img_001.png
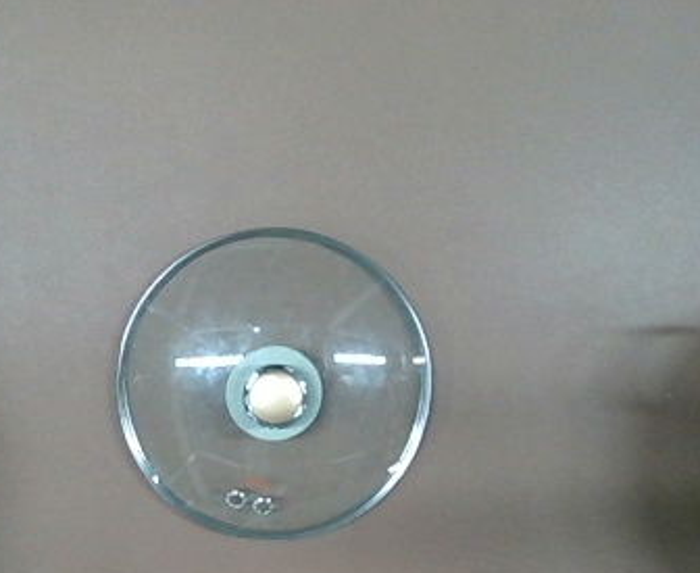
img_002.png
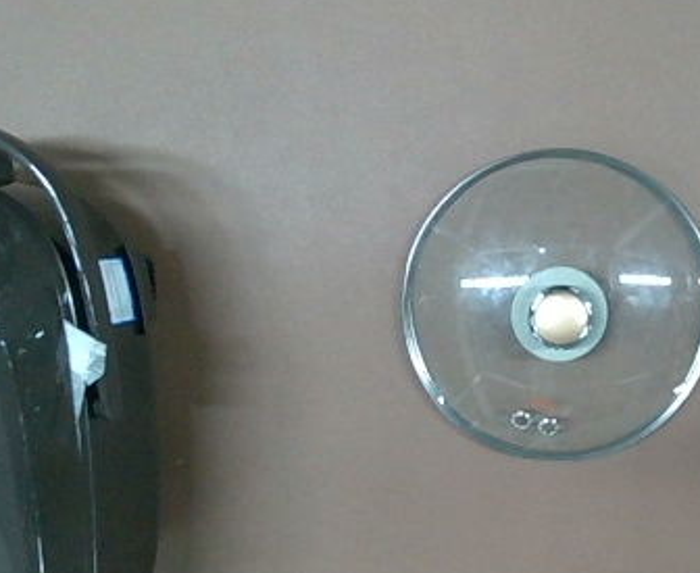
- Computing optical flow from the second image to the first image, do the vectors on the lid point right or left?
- Left
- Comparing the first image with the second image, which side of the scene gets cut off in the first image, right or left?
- Left
